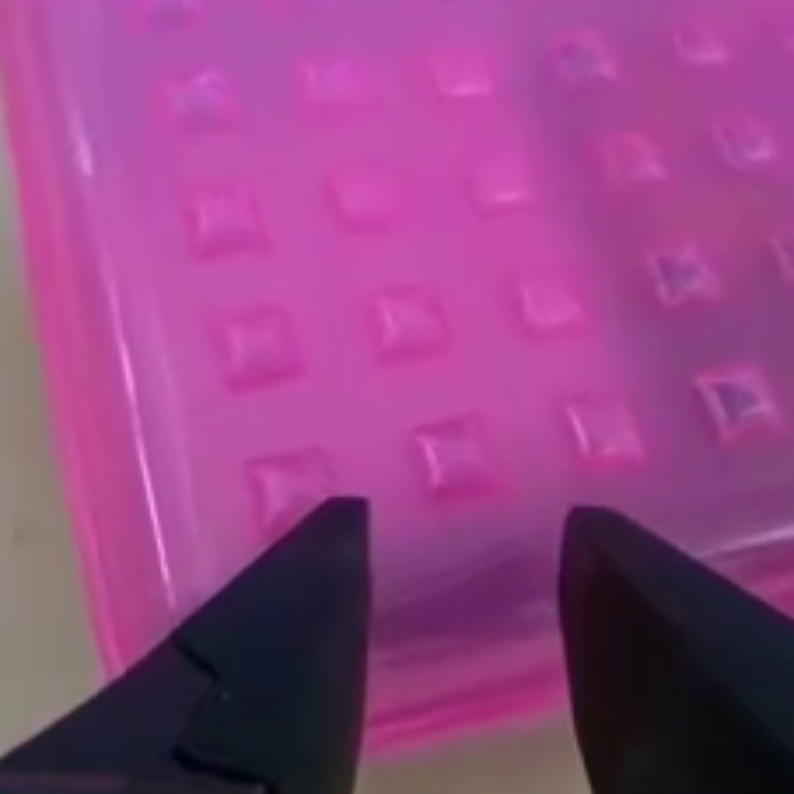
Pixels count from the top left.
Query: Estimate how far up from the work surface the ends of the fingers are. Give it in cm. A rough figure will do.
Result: 6 cm
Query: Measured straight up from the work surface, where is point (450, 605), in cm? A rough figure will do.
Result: 5 cm
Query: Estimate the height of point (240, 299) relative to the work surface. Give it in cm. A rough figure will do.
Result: 5 cm
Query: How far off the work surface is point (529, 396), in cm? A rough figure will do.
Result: 6 cm
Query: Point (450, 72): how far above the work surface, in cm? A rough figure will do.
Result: 6 cm
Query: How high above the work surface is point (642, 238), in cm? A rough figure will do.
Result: 6 cm
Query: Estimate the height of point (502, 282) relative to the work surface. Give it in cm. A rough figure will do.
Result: 6 cm
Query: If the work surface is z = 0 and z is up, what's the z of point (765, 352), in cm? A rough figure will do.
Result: 6 cm
